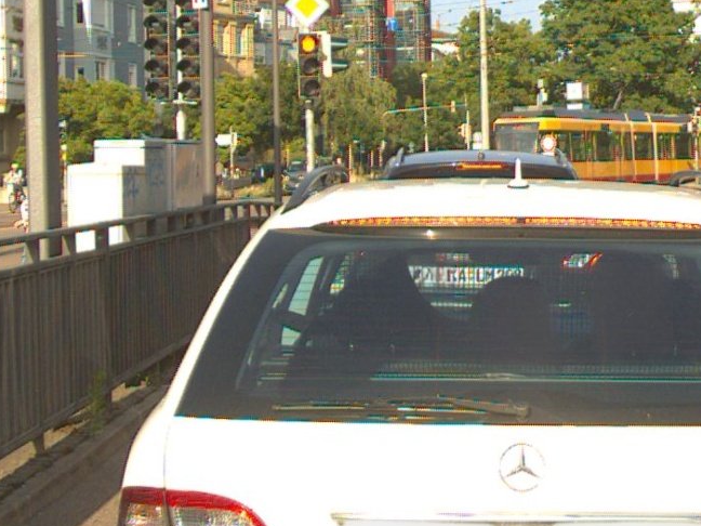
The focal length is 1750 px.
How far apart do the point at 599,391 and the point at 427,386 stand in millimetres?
331

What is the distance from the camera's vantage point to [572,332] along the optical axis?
3350 millimetres

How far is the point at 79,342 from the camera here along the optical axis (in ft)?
28.5

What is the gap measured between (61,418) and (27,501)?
114 cm

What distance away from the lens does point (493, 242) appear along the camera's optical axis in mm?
3659

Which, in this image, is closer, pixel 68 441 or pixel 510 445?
pixel 510 445

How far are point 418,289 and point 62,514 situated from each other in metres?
4.07

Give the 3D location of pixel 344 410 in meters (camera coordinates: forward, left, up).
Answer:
(3.39, 0.01, -0.27)

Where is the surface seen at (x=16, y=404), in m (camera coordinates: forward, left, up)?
(7.56, 1.39, -0.56)

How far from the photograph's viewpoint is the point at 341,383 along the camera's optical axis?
3.45 meters

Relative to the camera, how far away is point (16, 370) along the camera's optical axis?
755cm

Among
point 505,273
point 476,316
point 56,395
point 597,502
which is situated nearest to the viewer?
point 597,502

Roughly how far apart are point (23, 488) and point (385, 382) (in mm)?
4171

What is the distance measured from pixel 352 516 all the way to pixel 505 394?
367 mm

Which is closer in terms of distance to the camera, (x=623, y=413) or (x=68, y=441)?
(x=623, y=413)

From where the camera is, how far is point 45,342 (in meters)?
8.00

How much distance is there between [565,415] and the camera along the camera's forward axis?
10.9 feet

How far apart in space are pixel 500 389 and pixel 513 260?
1.50ft

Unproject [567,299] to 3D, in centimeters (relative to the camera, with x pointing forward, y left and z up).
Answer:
(389, -49, -8)

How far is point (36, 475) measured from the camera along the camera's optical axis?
7619mm

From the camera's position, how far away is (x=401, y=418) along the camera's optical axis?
336 cm

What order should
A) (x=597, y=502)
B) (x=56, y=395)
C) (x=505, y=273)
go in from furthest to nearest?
1. (x=56, y=395)
2. (x=505, y=273)
3. (x=597, y=502)
